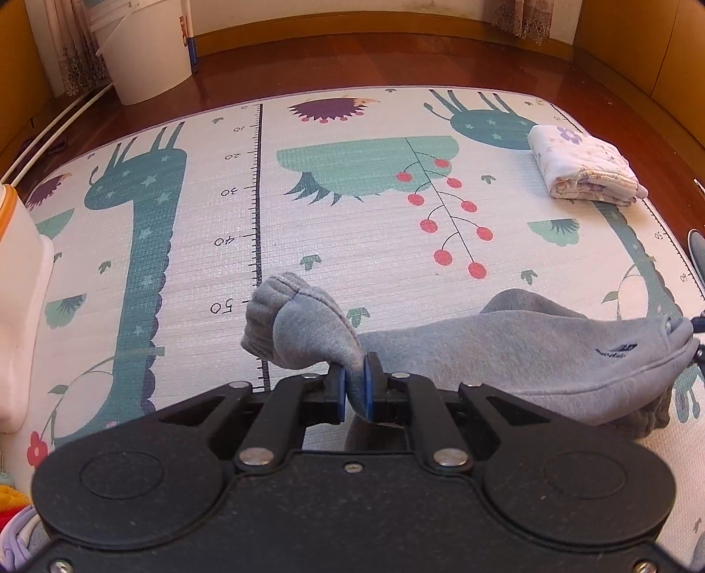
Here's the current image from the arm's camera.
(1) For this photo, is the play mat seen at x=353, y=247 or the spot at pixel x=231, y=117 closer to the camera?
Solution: play mat seen at x=353, y=247
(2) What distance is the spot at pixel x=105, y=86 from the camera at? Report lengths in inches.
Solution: 31.1
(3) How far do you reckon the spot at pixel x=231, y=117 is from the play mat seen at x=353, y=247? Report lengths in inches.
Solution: 17.8
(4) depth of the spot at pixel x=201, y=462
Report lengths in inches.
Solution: 2.1
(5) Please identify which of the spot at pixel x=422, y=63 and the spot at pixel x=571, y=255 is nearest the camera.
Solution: spot at pixel x=571, y=255
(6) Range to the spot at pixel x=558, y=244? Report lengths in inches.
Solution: 16.0
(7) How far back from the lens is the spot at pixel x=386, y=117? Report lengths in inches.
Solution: 22.9
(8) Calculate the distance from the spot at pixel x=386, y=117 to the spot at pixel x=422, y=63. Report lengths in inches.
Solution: 16.4
